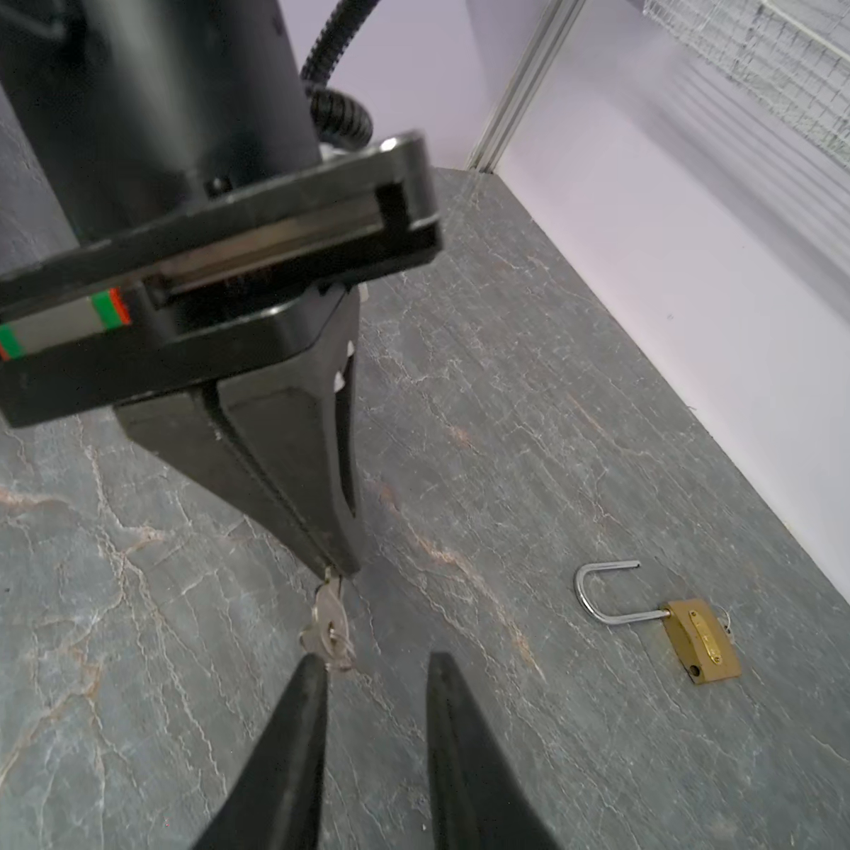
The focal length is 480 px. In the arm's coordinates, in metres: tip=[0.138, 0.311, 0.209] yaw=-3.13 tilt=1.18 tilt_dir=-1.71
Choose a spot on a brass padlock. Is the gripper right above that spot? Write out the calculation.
Brass padlock: at (700, 642)
Going straight down, the gripper lands at: (233, 772)
Gap right in the image ~ 0.345 m
Gap up in the image ~ 0.082 m
Image right, in the arm's axes = (cos(yaw), sin(yaw)) = (cos(-3.13), sin(-3.13)) = (-1.000, -0.012)
Image up, in the arm's axes = (-sin(yaw), cos(yaw)) = (0.012, -1.000)
Move = gap right * image right + gap up * image up = 0.345 * (-1.000, -0.012) + 0.082 * (0.012, -1.000) = (-0.344, -0.086) m
New position = tip + move = (0.138, 0.311) + (-0.344, -0.086) = (-0.206, 0.225) m
Length of the move = sqrt((-0.344)**2 + (-0.086)**2) = 0.355 m
Lined up (within 0.02 m)? 0.355 >= 0.02, so no
